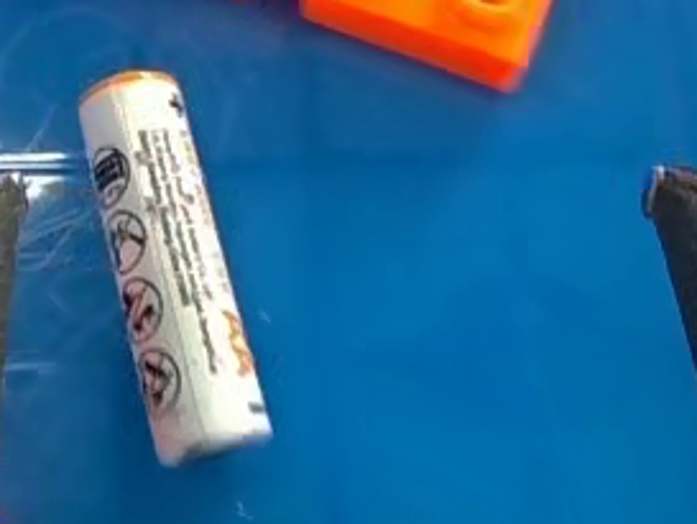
Could you estimate how far the spot at (450, 167) is from the camera? Round it. Spell it out.

Fourteen centimetres

Camera-to-spot at (11, 52) range? Round it. Spell it out.

Fourteen centimetres

Which of the two, the spot at (223, 3) or the battery at (172, 267), is further from the camera?

The spot at (223, 3)

